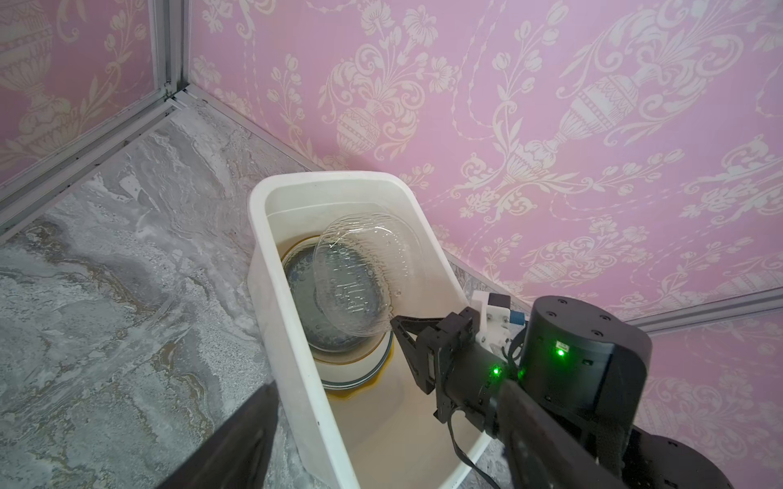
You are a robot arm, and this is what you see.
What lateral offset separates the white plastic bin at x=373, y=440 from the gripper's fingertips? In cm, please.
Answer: left by 1.8
